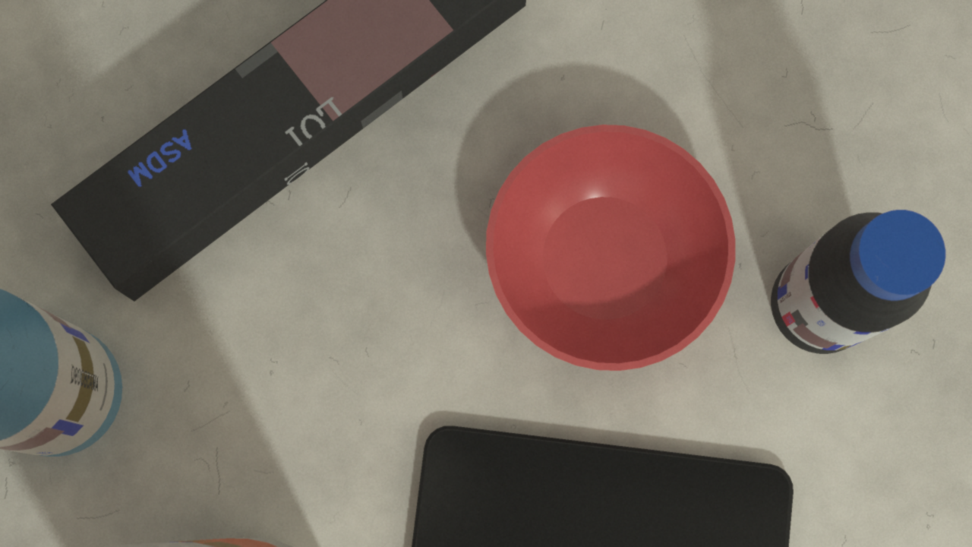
Which has the larger depth value, the bottle at pixel x=858, y=280 or the spot at pixel x=262, y=192? Tell me briefly.
Probably the spot at pixel x=262, y=192.
Estimate how far the bottle at pixel x=858, y=280 lies from the bowl at pixel x=610, y=248 in the physical scene. Tell me briefly.
Roughly 0.136 m.
What's the distance from my viewpoint to the bowl at pixel x=610, y=248? Answer in a sentence.
Its depth is about 0.647 m.
Does the gap between the lens and the spot at pixel x=332, y=109 exceed 0.36 m? Answer yes or no.
yes
Please report the distance between the lens and the spot at pixel x=596, y=166. Answer in a sentence.
The spot at pixel x=596, y=166 sits about 0.644 m away.
Need depth of the spot at pixel x=522, y=464 from the camera. Answer in a sentence.
I'd estimate 0.628 m.
How far away from the viewer does the spot at pixel x=352, y=99 sit? Answer in a sentence.
I'd say 0.622 m.
